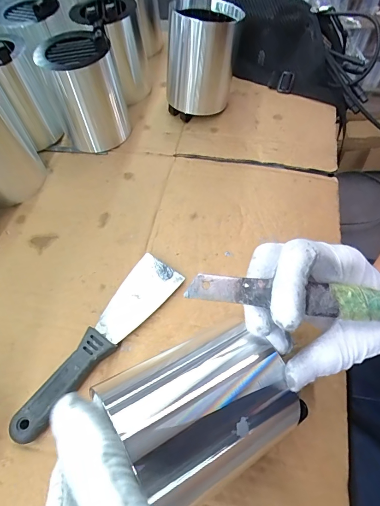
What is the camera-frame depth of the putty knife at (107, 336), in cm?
29.9
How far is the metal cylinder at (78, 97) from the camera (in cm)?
40.5
